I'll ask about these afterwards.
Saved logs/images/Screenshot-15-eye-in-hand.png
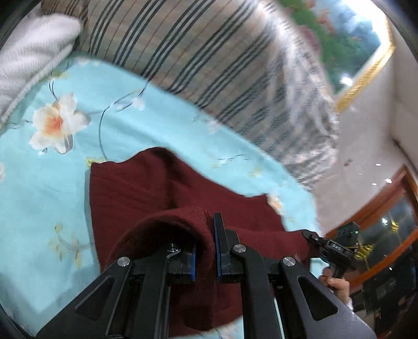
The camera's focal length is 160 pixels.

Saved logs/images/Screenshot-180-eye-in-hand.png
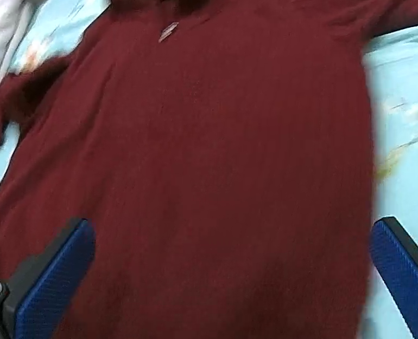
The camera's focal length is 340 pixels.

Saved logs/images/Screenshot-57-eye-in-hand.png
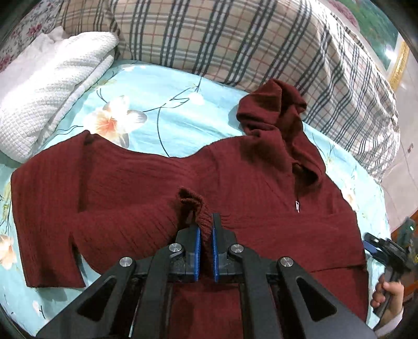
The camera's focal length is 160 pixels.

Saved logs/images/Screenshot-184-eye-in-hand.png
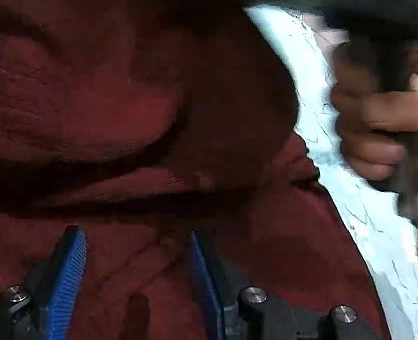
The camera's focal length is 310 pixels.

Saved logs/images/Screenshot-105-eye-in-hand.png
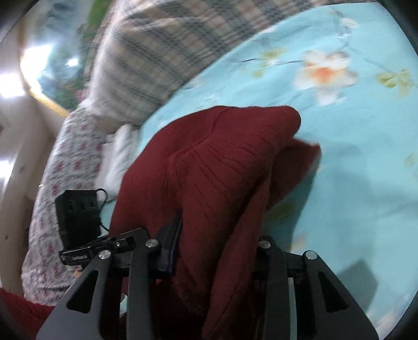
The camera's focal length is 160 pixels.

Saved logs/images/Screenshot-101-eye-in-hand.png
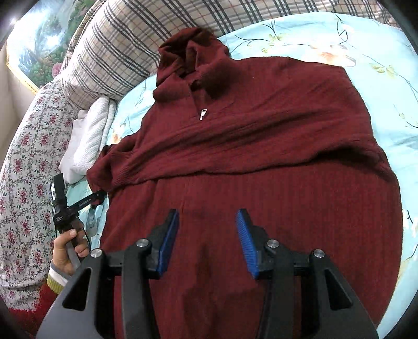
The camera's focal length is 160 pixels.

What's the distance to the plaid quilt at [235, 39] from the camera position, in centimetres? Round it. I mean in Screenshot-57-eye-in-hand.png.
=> 24 cm
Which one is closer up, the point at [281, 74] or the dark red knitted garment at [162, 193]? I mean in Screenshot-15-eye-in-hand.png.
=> The dark red knitted garment at [162, 193]
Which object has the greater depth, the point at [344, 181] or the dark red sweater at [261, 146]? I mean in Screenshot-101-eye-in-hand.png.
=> The dark red sweater at [261, 146]
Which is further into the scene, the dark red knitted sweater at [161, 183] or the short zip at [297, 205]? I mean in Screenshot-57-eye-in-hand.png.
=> The short zip
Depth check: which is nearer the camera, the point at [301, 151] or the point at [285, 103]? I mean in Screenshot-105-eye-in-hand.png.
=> The point at [301, 151]
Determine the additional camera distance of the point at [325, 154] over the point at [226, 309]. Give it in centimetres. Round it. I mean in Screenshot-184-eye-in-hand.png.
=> 30 cm
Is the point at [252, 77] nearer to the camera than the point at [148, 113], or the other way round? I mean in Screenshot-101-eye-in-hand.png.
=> The point at [252, 77]
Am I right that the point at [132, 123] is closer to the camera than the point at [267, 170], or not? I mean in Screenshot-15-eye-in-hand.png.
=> Yes
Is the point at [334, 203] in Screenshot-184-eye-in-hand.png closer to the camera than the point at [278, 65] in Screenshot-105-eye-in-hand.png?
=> No
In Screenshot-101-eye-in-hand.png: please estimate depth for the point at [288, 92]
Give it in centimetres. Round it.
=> 18 cm
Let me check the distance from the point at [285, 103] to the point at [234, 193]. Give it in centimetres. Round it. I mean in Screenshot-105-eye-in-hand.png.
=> 18 cm
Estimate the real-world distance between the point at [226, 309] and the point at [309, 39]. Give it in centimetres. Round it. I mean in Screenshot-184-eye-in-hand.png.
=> 80 cm
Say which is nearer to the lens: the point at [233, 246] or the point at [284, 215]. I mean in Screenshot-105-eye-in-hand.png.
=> The point at [233, 246]
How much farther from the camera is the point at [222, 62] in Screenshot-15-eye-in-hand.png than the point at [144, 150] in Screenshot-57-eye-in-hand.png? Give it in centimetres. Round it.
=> 8 cm
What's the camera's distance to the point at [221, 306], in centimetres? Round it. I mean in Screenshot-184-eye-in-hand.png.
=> 8 cm
